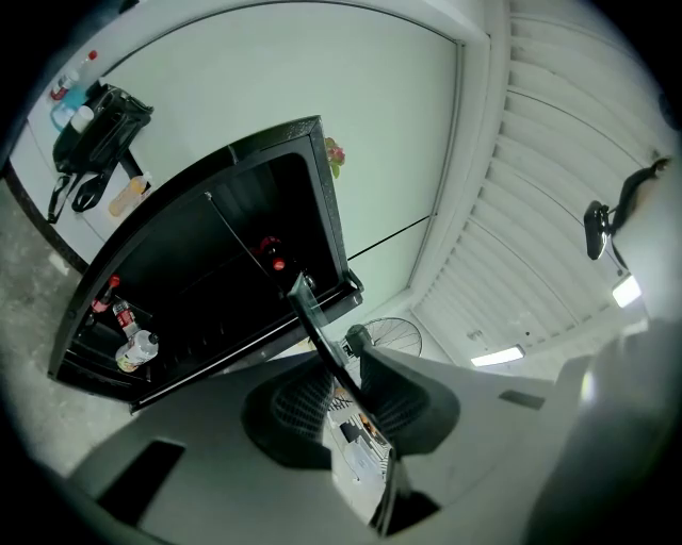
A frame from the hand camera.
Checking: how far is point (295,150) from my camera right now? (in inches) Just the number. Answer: 6
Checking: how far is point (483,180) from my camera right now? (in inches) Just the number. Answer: 48
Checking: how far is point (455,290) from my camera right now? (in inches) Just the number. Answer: 94
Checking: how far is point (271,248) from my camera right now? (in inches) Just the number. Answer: 15
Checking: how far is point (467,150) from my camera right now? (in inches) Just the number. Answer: 40
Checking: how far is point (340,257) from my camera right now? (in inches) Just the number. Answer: 13
